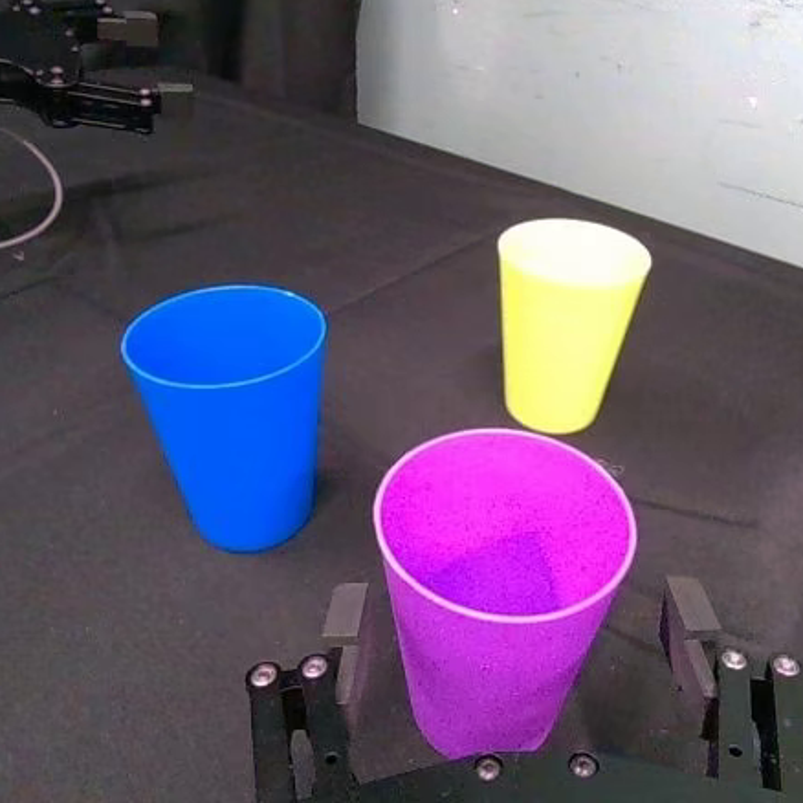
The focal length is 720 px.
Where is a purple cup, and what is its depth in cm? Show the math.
Location: (506, 532)
Edge pixels: (485, 430), (547, 733)
Apparent span = sqrt((547 - 485)^2 + (733 - 430)^2) = 309 px
Actual span ≈ 8.7 cm
Depth = focal length * actual span / apparent span = 720 * 8.7 / 309 = 20.3 cm
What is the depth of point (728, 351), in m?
0.400
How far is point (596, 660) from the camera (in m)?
0.236
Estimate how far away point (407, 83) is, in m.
1.001
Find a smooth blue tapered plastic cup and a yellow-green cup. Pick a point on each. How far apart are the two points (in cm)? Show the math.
Smooth blue tapered plastic cup: at (226, 362), depth ≈ 27.0 cm
Yellow-green cup: at (563, 380), depth ≈ 30.9 cm
Difference in the image plane ≈ 13.1 cm
Depth difference = 30.9 - 27.0 = 3.9 cm
Total distance = sqrt(difference in the image plane^2 + depth difference^2) = sqrt(13.1^2 + 3.9^2) = 13.7 cm
